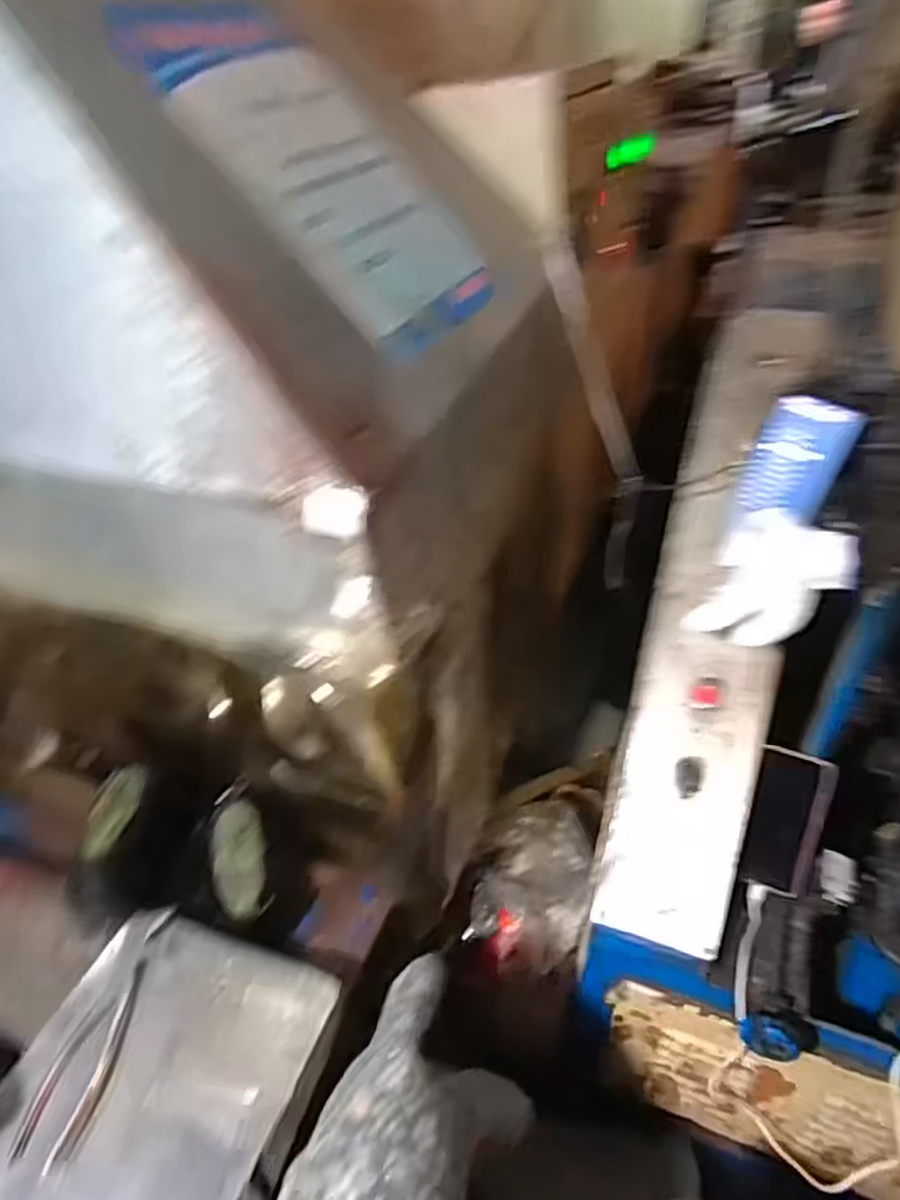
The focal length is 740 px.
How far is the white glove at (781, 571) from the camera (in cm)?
65.8
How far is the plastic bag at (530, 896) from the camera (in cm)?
103.8
